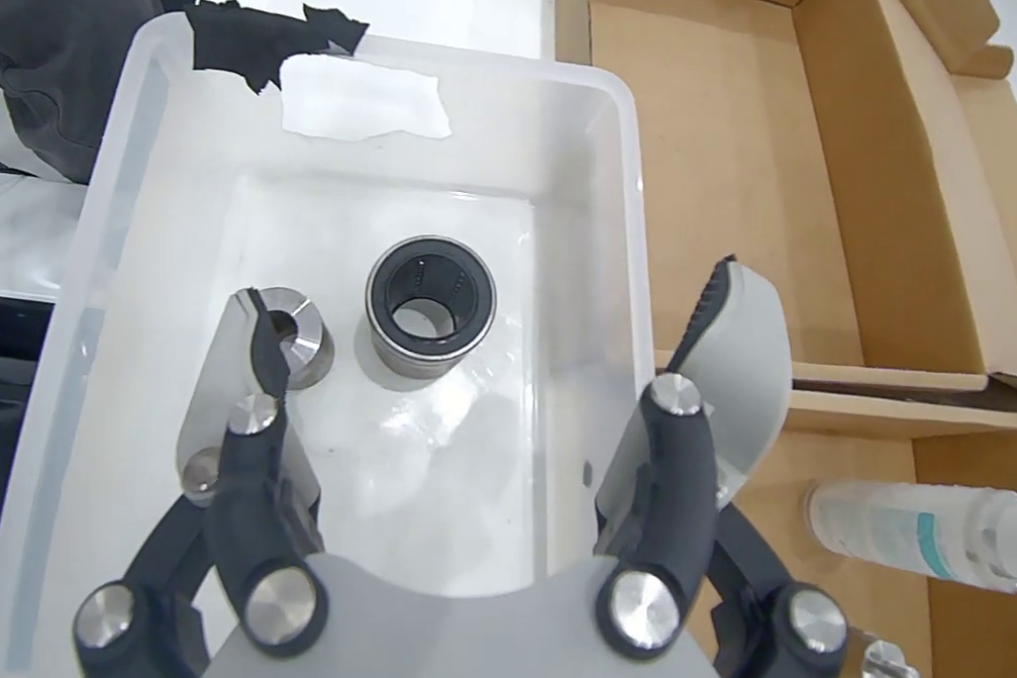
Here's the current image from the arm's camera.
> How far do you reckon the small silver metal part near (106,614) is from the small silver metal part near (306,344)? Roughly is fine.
Roughly 13 cm.
